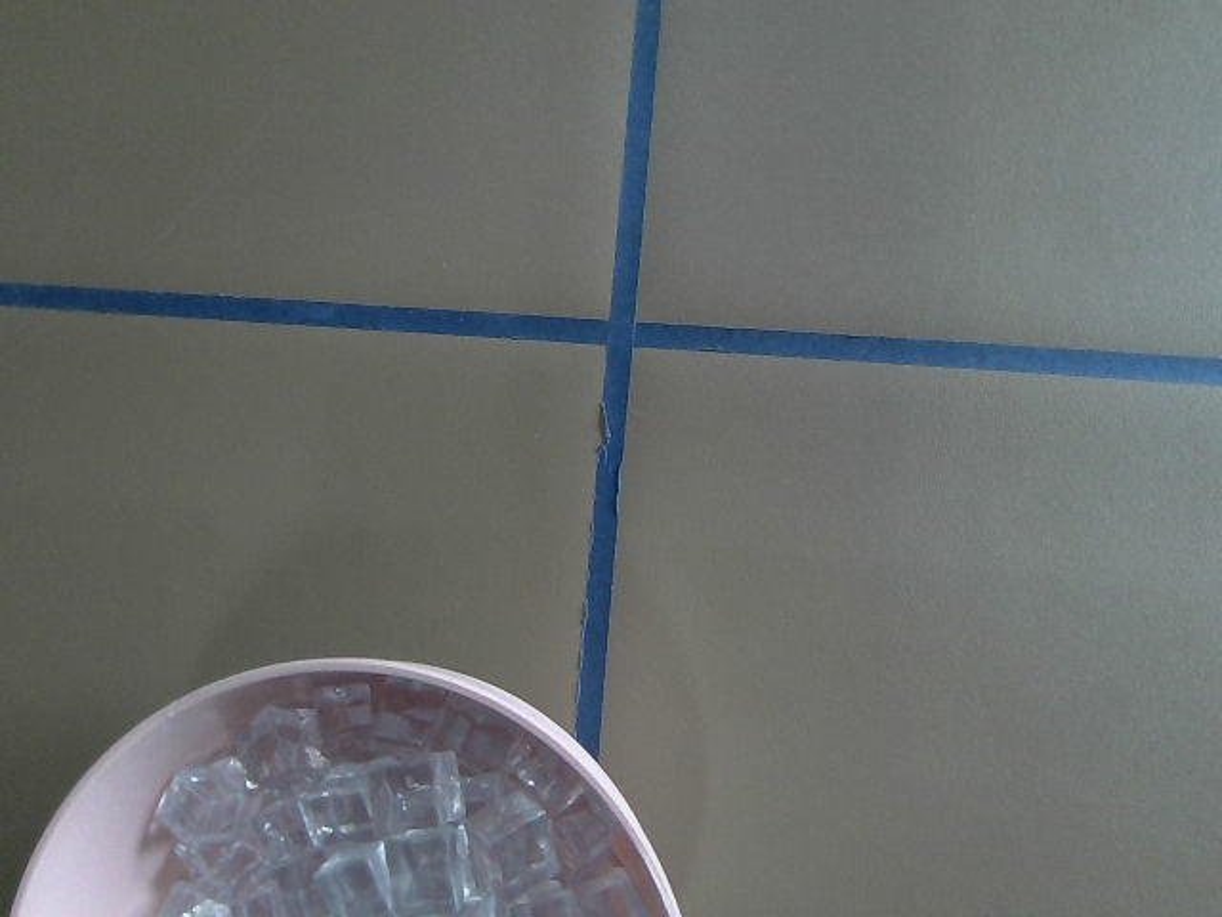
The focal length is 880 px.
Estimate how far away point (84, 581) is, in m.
0.357
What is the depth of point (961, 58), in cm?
34.1
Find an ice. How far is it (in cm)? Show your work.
Pixel: (205, 801)
Edges: (159, 819), (244, 785)
Apparent size = sqrt((244 - 159)^2 + (819 - 785)^2) = 92 px
Physical size ≈ 2.9 cm
Depth = focal length * physical size / apparent size = 880 * 2.9 / 92 = 27.7 cm
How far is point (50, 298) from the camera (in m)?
0.364
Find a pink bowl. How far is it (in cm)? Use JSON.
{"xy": [100, 860], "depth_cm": 27.7}
